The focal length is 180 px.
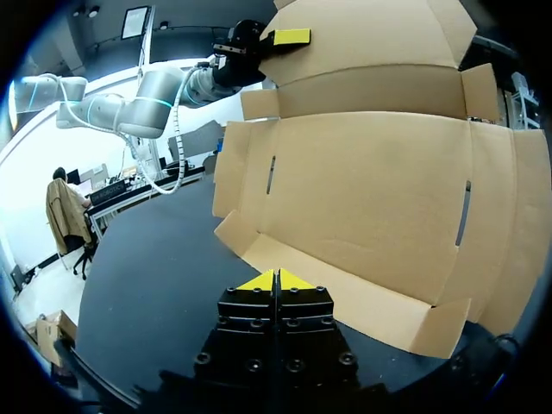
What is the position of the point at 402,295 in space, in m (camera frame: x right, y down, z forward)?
(0.095, 0.068, 0.103)

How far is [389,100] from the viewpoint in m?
0.102

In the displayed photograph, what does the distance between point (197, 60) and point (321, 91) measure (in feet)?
11.220

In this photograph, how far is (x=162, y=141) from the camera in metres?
2.431

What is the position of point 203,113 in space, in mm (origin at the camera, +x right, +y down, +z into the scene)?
(-1372, -1716, 2803)

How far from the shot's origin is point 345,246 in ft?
0.466

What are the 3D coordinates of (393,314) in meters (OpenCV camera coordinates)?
(0.084, 0.078, 0.095)

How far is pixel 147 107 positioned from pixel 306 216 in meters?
0.369

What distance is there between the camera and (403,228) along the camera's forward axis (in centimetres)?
10.2

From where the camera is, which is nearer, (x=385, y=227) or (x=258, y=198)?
(x=385, y=227)

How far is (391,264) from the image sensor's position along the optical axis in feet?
0.358

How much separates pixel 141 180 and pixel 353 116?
1.608 meters

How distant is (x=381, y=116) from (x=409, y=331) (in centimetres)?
16.0

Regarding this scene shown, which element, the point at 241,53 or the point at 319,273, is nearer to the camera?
the point at 319,273

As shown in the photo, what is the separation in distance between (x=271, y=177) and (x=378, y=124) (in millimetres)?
126

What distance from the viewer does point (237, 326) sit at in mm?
65

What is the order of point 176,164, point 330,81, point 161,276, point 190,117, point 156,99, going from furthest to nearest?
1. point 190,117
2. point 176,164
3. point 156,99
4. point 161,276
5. point 330,81

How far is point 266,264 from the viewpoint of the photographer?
0.584 feet

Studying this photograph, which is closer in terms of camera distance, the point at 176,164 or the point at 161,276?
the point at 161,276

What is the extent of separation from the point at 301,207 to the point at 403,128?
11.6 centimetres

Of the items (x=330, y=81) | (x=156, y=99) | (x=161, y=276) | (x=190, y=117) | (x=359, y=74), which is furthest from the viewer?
(x=190, y=117)

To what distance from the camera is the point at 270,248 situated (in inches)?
7.76

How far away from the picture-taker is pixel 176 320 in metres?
0.113
